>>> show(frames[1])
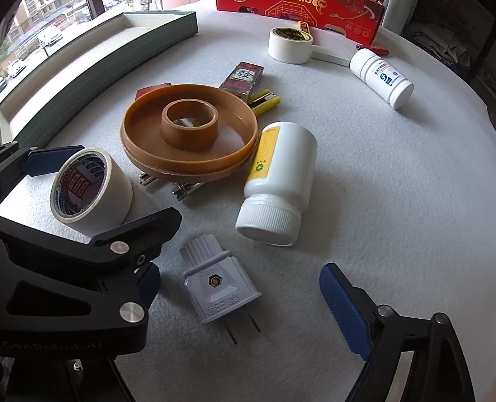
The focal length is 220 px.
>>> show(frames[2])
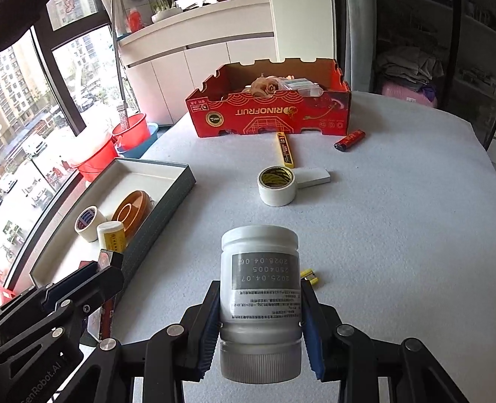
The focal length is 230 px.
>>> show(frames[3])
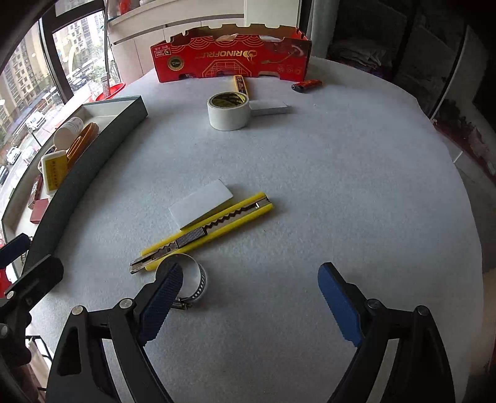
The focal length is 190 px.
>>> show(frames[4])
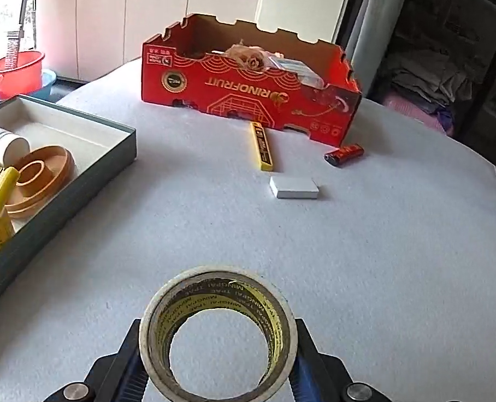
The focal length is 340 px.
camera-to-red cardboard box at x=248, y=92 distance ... 42.3 cm
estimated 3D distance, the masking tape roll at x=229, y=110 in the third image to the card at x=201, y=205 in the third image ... 10.7 cm
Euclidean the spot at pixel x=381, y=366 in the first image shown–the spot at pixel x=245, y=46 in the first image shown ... 30.0 cm
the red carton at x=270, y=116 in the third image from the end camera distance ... 38.6 cm
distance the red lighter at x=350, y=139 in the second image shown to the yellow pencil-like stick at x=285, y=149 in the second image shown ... 11.4 cm
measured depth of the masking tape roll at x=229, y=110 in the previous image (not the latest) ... 18.1 cm
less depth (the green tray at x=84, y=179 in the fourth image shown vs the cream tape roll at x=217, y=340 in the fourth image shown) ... the cream tape roll
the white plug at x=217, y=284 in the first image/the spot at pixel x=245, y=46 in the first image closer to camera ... the white plug at x=217, y=284 in the first image
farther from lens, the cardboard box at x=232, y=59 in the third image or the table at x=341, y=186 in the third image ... the cardboard box
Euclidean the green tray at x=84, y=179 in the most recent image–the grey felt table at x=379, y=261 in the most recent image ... 28.7 cm
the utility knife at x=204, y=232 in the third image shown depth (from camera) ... 13.6 cm
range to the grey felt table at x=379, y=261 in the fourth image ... 31.2 cm
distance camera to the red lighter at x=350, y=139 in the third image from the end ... 35.3 cm
